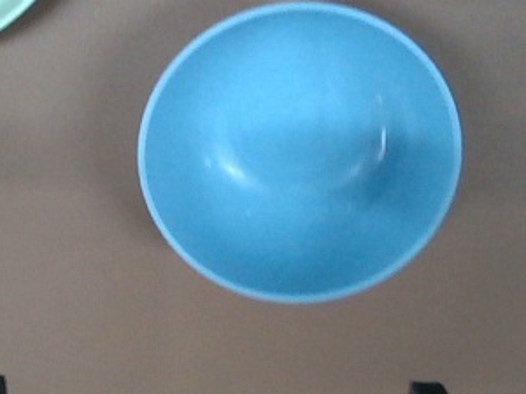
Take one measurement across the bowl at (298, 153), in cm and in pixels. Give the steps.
True span: about 13.4 cm
Edges: (139, 151), (460, 151)
Span in pixels = 460 - 139 = 321 px
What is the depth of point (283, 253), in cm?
32.7
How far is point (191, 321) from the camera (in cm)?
37.7
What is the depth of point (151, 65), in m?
0.328
